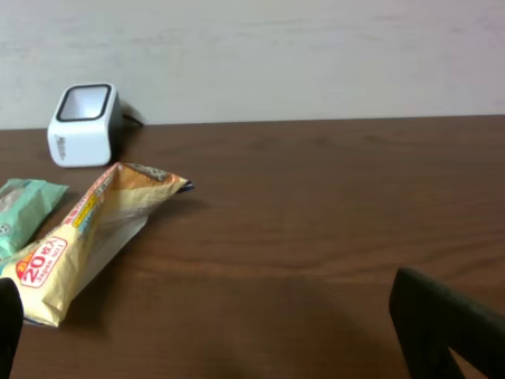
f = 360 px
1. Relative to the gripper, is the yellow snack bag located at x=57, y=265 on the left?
Yep
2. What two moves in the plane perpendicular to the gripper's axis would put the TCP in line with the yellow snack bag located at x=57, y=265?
Left 98 mm, then down 88 mm
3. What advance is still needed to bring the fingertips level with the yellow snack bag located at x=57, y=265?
128 mm
